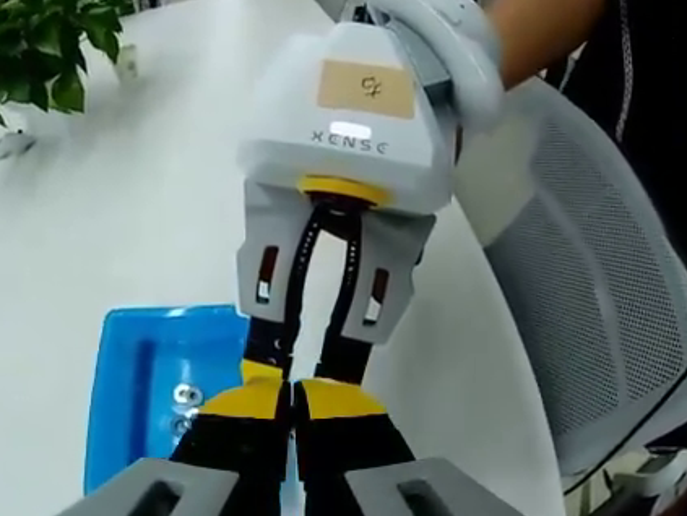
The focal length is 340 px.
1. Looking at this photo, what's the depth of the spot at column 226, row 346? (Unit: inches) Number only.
10.5
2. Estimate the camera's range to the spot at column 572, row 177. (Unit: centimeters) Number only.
29.3
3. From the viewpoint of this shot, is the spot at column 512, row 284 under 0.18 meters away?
no
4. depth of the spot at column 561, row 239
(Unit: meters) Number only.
0.313
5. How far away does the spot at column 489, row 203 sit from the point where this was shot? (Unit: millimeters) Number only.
411
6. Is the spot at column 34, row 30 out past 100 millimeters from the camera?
yes
